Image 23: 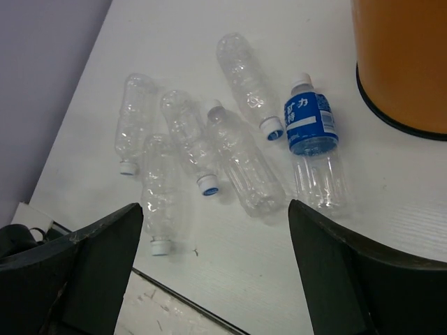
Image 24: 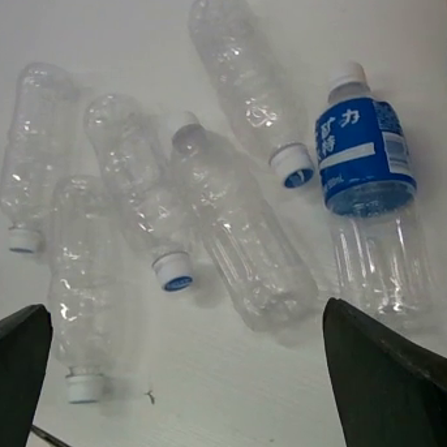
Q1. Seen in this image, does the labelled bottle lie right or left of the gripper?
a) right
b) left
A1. a

